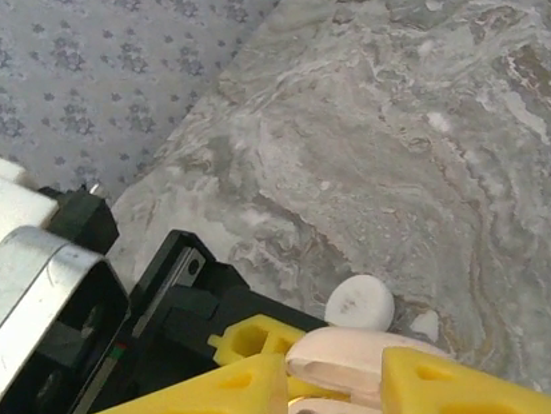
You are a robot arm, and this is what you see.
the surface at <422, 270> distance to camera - 35 centimetres
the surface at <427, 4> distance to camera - 53 centimetres
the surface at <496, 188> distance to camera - 34 centimetres
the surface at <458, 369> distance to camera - 8 centimetres
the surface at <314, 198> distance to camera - 46 centimetres
